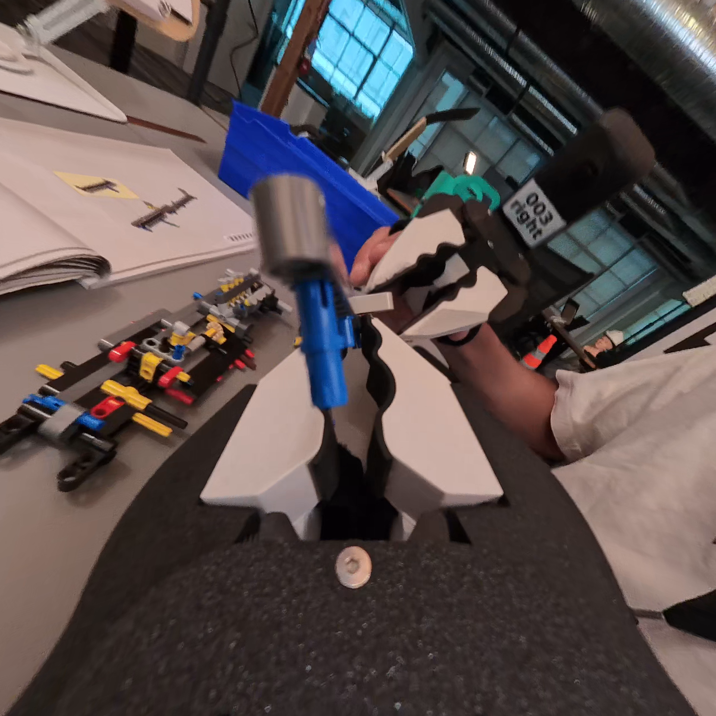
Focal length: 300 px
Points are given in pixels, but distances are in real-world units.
Between point x=655, y=476 and point x=682, y=103, the distance is 4102 millimeters.
Between point x=178, y=368 and point x=338, y=423, the distance is 134 millimeters.
Between point x=179, y=232 and point x=200, y=209, the distance is 74 millimeters.
Subtracting the depth of point x=178, y=368 from that of point x=655, y=476 gives 66 millimeters.
From the lens, point x=179, y=232 is about 305 millimeters away.
Between point x=338, y=423 and point x=610, y=5, the one closer to the camera is point x=338, y=423.
Along the camera's viewing axis, point x=682, y=103 is 2552 millimeters out.
Point x=200, y=209 sits 359 millimeters from the camera.
